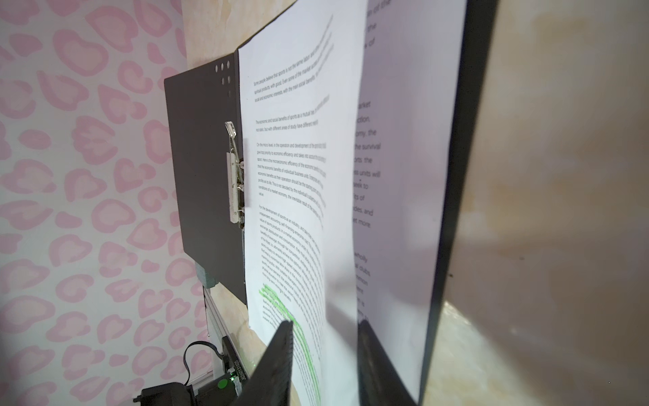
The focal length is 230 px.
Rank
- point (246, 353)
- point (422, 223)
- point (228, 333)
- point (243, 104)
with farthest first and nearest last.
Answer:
point (228, 333) > point (246, 353) > point (243, 104) > point (422, 223)

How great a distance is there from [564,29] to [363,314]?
0.439 feet

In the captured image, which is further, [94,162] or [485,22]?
[94,162]

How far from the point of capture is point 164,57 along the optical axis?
505 millimetres

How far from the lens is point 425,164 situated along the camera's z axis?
0.094 meters

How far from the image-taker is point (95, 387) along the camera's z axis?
1.745 feet

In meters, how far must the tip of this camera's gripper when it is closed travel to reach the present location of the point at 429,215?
0.065

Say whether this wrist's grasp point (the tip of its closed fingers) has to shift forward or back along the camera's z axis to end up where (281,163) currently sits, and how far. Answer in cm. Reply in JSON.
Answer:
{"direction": "forward", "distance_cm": 9.3}

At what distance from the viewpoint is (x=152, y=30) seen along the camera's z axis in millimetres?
486

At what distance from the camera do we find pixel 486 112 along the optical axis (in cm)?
7.8

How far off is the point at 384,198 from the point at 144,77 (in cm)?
61.8

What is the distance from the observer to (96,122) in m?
0.460

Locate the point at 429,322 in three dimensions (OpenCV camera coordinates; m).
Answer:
(0.048, 0.050, 0.102)

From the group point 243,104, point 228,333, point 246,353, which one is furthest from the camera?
point 228,333

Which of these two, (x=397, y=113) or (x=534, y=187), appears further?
(x=397, y=113)

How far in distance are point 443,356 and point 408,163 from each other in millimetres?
82

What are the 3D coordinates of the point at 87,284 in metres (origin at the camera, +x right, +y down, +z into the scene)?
(-0.513, 0.165, 0.494)

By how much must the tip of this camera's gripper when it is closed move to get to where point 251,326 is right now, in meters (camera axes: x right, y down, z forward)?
(-0.093, 0.103, 0.207)

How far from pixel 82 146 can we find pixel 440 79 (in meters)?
0.646

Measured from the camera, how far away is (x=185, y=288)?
2.016 ft

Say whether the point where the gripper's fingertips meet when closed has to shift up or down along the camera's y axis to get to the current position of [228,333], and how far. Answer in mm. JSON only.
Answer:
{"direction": "down", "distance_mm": 194}

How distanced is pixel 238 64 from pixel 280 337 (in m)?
0.249

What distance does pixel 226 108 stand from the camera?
0.891ft

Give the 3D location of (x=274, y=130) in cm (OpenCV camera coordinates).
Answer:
(-4.0, -5.7, 19.0)

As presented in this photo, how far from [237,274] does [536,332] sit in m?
0.301

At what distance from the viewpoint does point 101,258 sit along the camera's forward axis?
0.501 m
